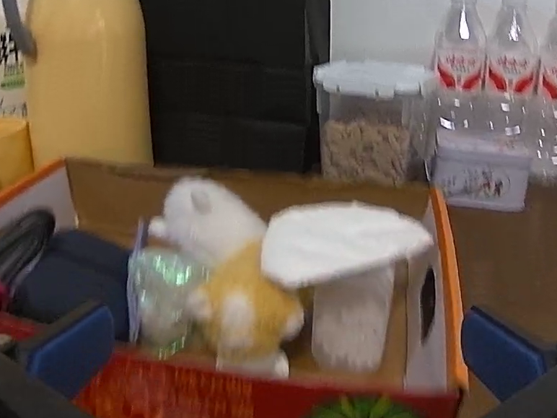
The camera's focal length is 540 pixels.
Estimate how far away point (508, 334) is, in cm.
10.8
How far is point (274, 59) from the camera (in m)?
0.58
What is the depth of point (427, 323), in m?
0.29
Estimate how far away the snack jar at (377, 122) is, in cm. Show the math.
Real size ≈ 11.7 cm
Edge pixels: (319, 118), (427, 126)
Size in the image = √((427 − 319)² + (126 − 118)²) = 108 px
Distance = focal length × real size / size in the image = 540 × 11.7 / 108 = 58.5 cm
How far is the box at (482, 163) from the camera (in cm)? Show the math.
Real size ≈ 7.2 cm
Edge pixels: (477, 206), (485, 139)
Size in the image = √((485 − 477)² + (206 − 139)²) = 67 px
Distance = focal length × real size / size in the image = 540 × 7.2 / 67 = 58.0 cm
